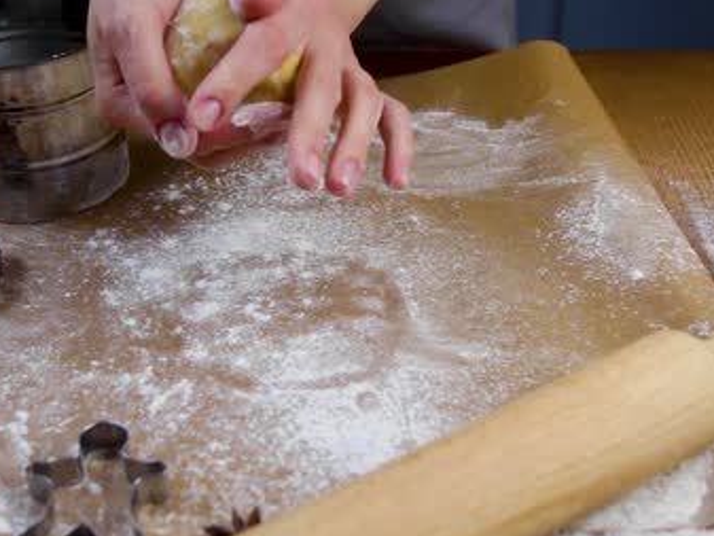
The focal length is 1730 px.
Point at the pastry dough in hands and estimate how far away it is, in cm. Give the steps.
Location: (210, 45)
Edge pixels: (179, 9), (284, 123)
Size in the image = √((284 − 179)² + (123 − 9)²) = 155 px
True size ≈ 6.7 cm
Depth = focal length × true size / size in the image = 1730 × 6.7 / 155 = 74.8 cm
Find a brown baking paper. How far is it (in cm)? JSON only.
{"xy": [289, 325], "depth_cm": 74.8}
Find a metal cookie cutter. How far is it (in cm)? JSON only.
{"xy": [94, 498], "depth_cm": 66.5}
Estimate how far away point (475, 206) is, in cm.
83.3
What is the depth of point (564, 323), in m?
0.747
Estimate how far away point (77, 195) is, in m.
0.832
